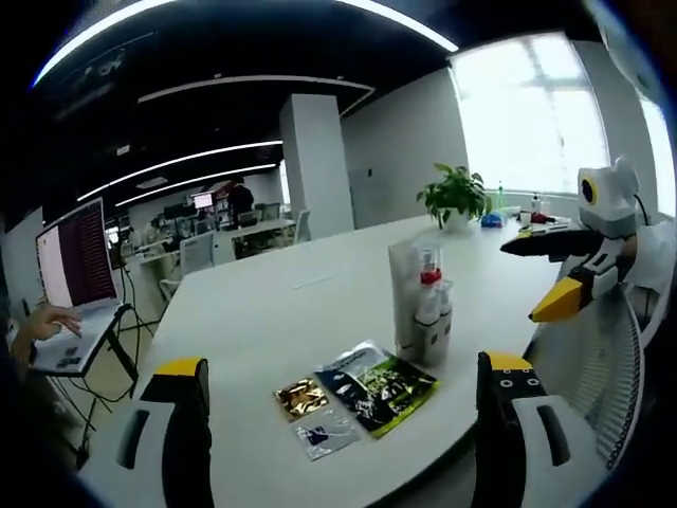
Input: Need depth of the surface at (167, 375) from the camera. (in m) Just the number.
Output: 0.067
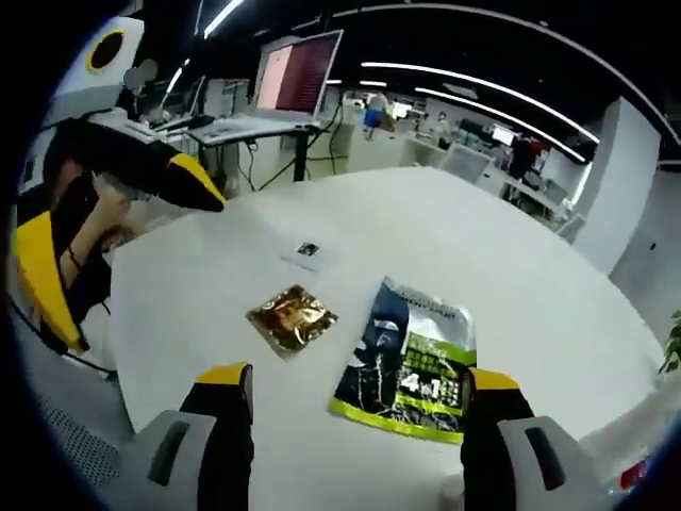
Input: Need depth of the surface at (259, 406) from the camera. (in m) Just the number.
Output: 0.130
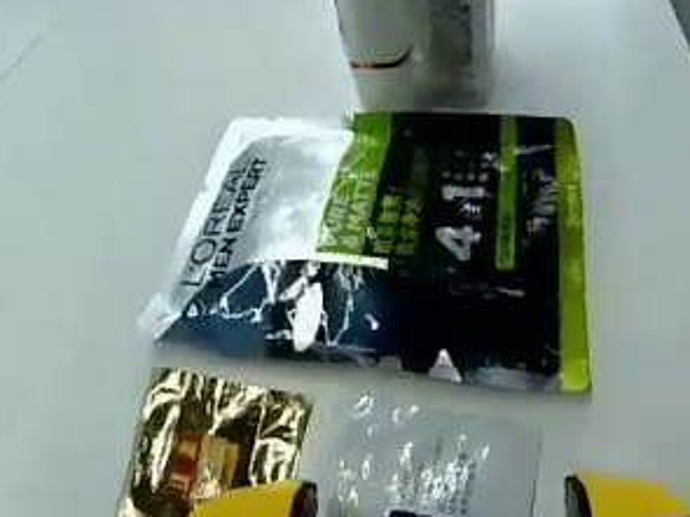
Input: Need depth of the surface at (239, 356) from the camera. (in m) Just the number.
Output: 0.169
